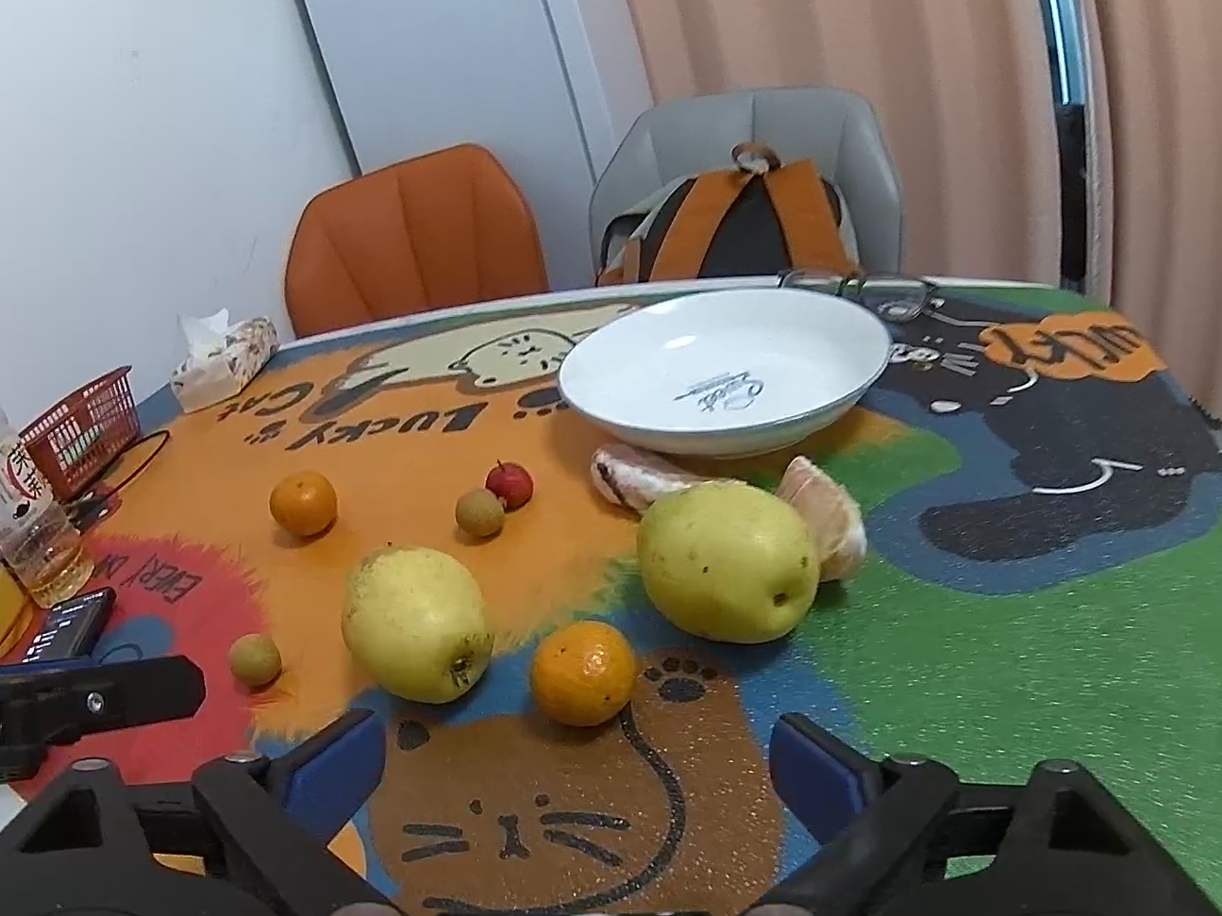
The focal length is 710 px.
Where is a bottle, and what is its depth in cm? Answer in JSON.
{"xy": [12, 485], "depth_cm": 40.8}
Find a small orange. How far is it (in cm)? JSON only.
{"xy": [584, 672], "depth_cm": 24.9}
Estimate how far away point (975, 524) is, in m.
0.30
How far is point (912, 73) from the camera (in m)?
1.15
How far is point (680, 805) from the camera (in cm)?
23.0
